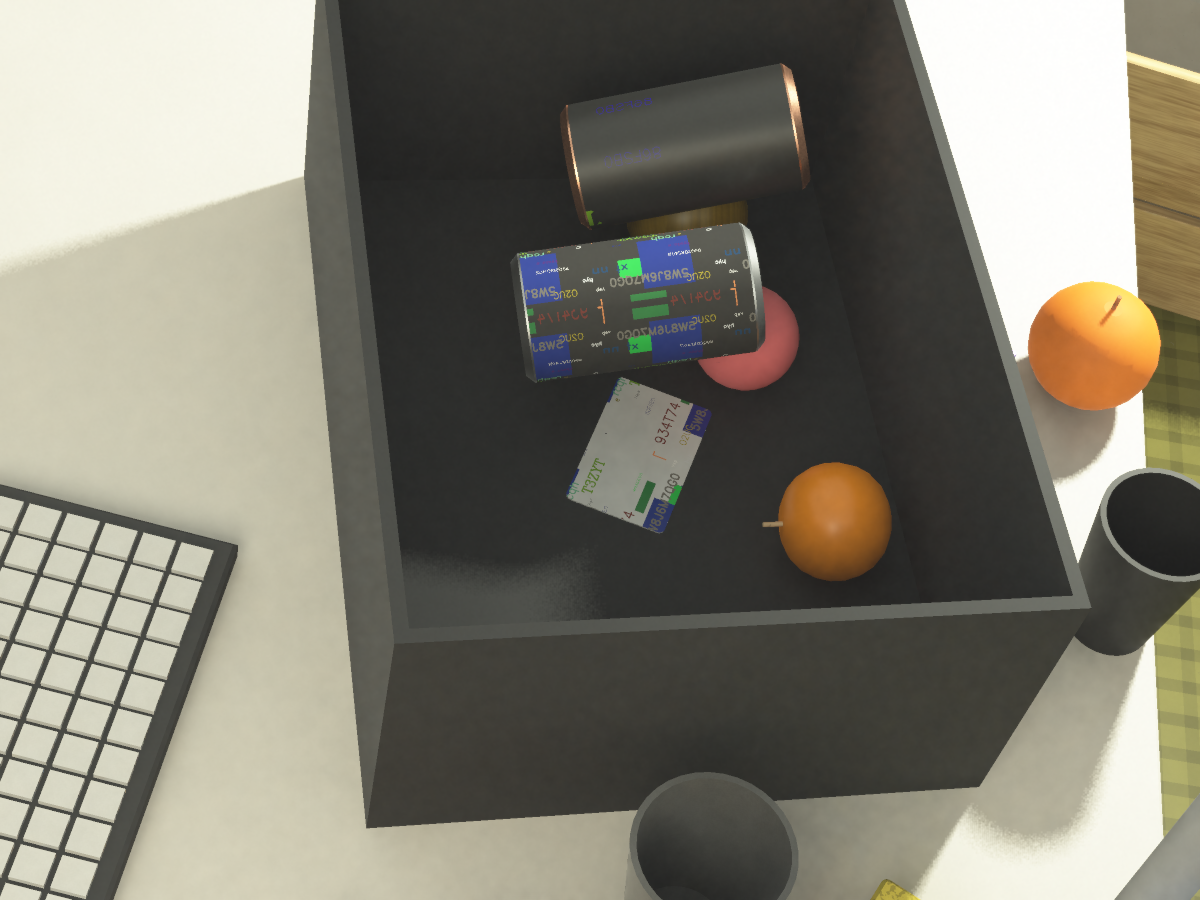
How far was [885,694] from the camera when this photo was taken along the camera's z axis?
3.338 feet

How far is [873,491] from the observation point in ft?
3.72

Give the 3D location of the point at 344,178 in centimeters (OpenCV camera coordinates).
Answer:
(-11.8, -12.5, 105.4)

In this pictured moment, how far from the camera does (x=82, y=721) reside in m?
1.04

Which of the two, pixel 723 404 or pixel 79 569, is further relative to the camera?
pixel 723 404

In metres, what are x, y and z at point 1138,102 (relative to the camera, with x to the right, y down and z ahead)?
(0.451, -0.291, 1.911)

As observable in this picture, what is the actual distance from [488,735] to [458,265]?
13.49 inches

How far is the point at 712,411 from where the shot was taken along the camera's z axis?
121.9cm

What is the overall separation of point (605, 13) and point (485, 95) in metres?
0.08

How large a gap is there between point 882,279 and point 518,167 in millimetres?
221

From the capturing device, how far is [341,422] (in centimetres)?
110.5

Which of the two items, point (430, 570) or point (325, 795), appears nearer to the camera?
point (325, 795)

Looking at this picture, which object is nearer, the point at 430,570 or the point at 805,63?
the point at 430,570

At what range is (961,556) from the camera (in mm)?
1110

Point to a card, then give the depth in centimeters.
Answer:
(639, 455), 119.4 centimeters

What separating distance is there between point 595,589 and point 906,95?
29.8cm

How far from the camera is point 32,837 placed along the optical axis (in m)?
1.01

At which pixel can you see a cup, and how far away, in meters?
(1153, 539), 1.163 meters

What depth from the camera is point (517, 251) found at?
1.26m
